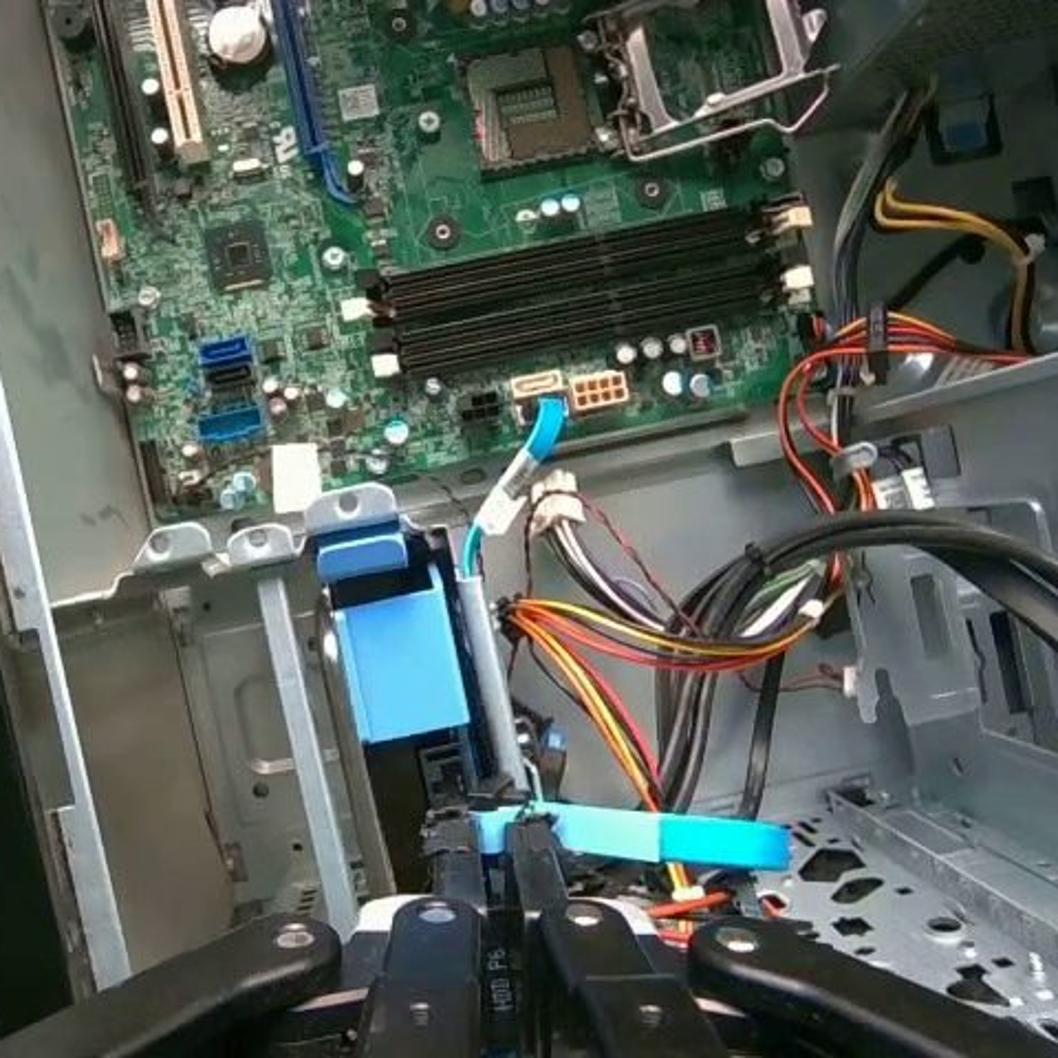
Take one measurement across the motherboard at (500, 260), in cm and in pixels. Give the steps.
True size ≈ 24.0 cm
Opposite edges: (98, 260), (803, 260)
Size in pixels = 803 - 98 = 705 px
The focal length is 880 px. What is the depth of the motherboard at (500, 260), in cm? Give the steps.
Distance from the camera = focal length * true size / size in pixels = 880 * 24.0 / 705 = 30.0 cm
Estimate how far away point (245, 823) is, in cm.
31.6
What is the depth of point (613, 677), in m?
0.317
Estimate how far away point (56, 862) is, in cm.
15.1
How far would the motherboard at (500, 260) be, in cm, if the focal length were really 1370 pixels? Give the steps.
Distance from the camera = focal length * true size / size in pixels = 1370 * 24.0 / 705 = 46.6 cm
